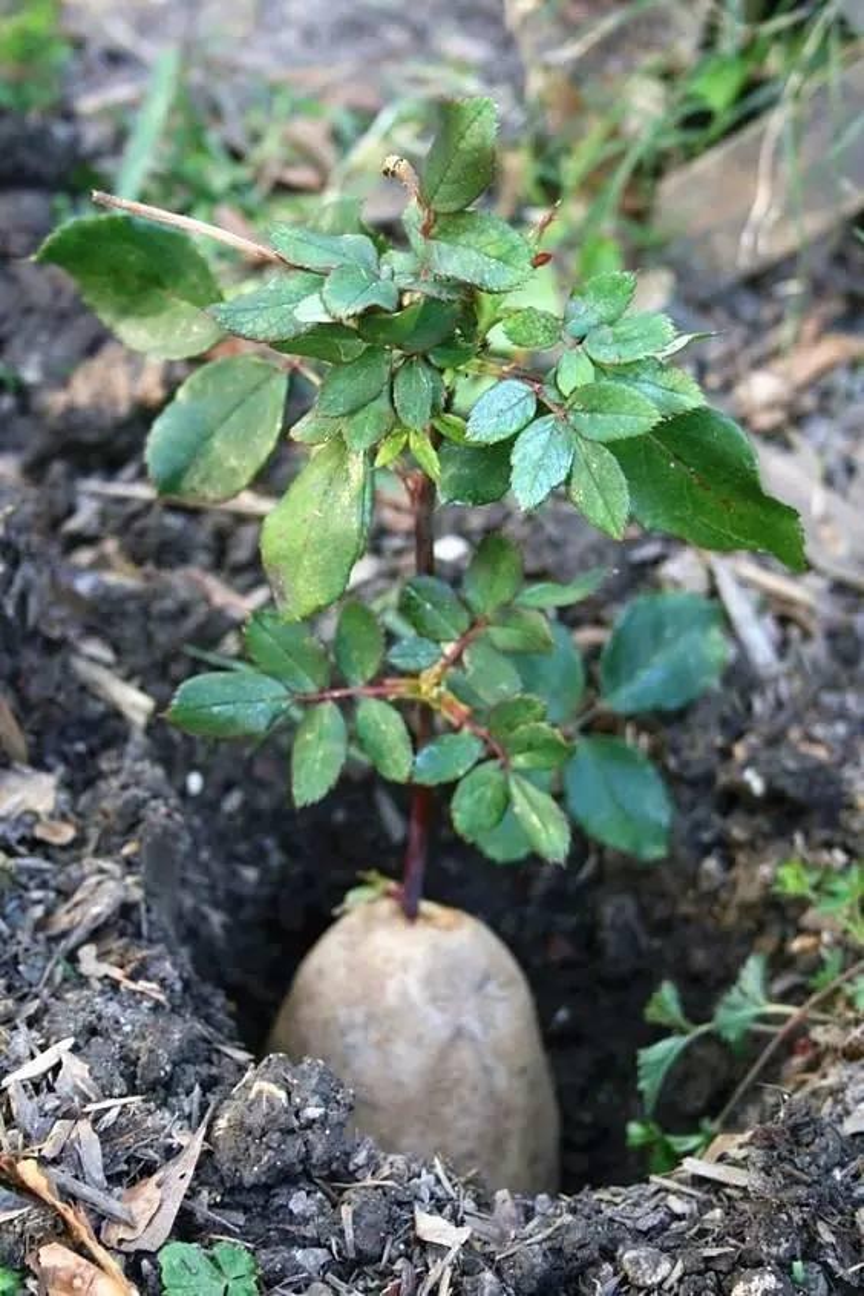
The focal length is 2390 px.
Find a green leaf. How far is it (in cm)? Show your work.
Pixel: (708, 487)
Opposite edges: (622, 441), (806, 559)
Apparent size = √((806 − 622)² + (559 − 441)²) = 219 px
Actual size ≈ 4.7 cm
Distance from the camera = focal length × actual size ÷ apparent size = 2390 × 4.7 ÷ 219 = 51.3 cm
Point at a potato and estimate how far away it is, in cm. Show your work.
Pixel: (429, 1040)
Opposite edges: (328, 930), (555, 1188)
Apparent size = √((555 − 328)² + (1188 − 930)²) = 344 px
Actual size ≈ 8.4 cm
Distance from the camera = focal length × actual size ÷ apparent size = 2390 × 8.4 ÷ 344 = 58.4 cm
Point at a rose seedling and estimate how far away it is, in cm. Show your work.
Pixel: (452, 435)
Opposite edges: (291, 229), (644, 857)
Apparent size = √((644 − 291)² + (857 − 229)²) = 720 px
Actual size ≈ 16.1 cm
Distance from the camera = focal length × actual size ÷ apparent size = 2390 × 16.1 ÷ 720 = 53.4 cm
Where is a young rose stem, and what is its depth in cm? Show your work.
Pixel: (425, 717)
Opposite edges: (412, 919), (425, 475)
Apparent size = √((425 − 412)² + (919 − 475)²) = 444 px
Actual size ≈ 10.9 cm
Distance from the camera = focal length × actual size ÷ apparent size = 2390 × 10.9 ÷ 444 = 58.7 cm
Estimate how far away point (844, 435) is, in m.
0.735
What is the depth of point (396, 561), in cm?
69.9
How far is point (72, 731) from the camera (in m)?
0.622
